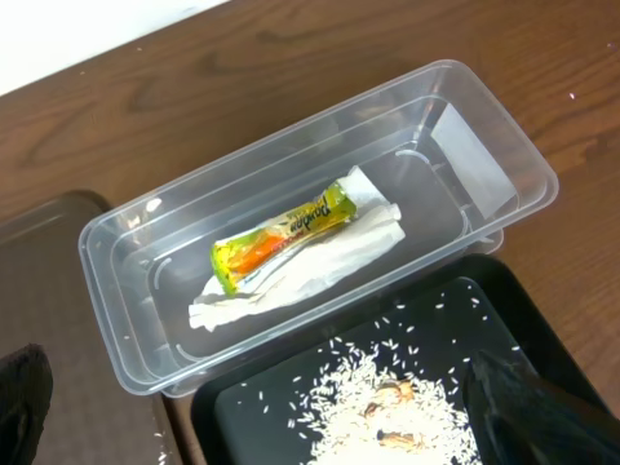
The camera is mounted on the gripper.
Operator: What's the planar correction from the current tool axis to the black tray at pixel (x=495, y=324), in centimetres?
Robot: 19.9 cm right, 14.2 cm down
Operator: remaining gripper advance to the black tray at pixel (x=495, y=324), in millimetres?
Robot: 210 mm
